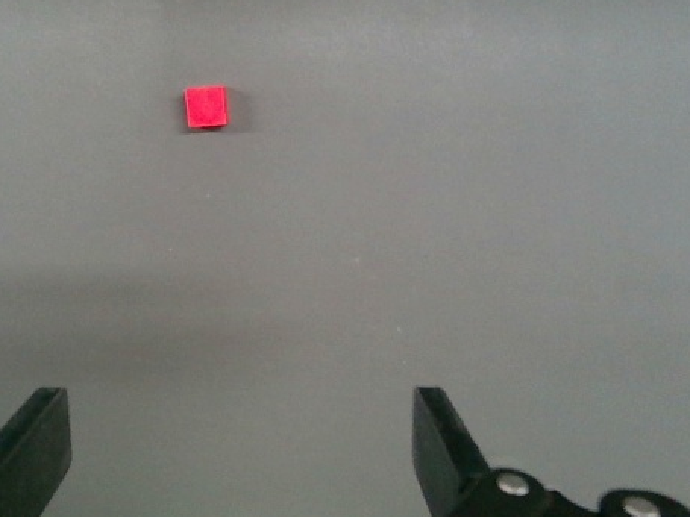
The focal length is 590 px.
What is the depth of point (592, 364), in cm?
61.1
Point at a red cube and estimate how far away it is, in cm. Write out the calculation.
Location: (208, 105)
Endpoints: (184, 107), (228, 107)
Span in the image = 228 - 184 = 44 px
True span ≈ 4.3 cm
Distance from the camera = focal length × true span / span in the image = 590 × 4.3 / 44 = 57.7 cm
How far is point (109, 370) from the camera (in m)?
0.615
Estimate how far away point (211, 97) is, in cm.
56.5
